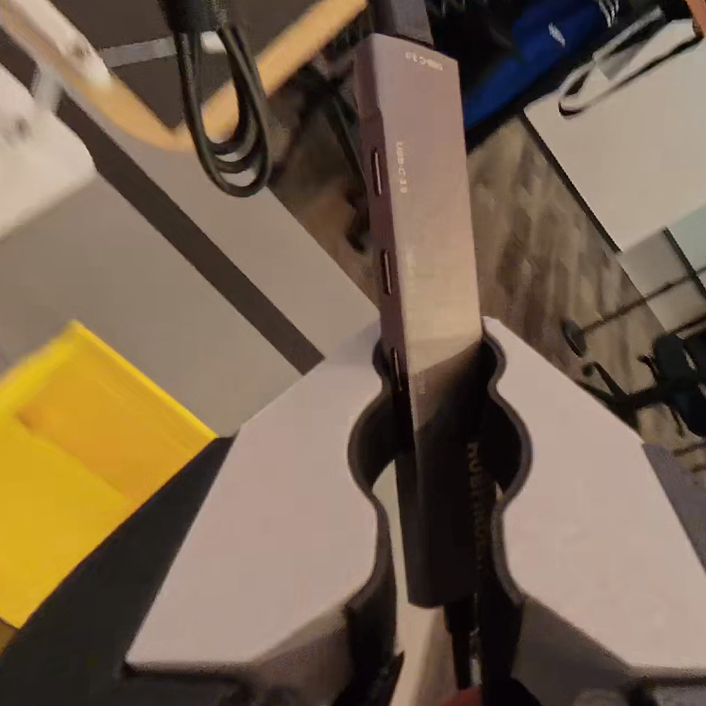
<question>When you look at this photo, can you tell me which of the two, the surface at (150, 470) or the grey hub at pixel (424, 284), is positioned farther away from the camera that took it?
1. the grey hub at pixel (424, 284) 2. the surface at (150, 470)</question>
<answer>2</answer>
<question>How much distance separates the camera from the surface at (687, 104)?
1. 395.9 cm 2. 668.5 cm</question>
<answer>1</answer>
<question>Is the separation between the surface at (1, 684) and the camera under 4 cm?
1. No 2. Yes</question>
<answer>1</answer>
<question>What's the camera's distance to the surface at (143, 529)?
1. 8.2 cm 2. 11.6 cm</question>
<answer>1</answer>
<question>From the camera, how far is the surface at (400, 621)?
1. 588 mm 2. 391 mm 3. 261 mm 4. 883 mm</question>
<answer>1</answer>
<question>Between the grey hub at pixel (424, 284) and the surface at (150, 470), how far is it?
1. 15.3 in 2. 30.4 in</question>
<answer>1</answer>
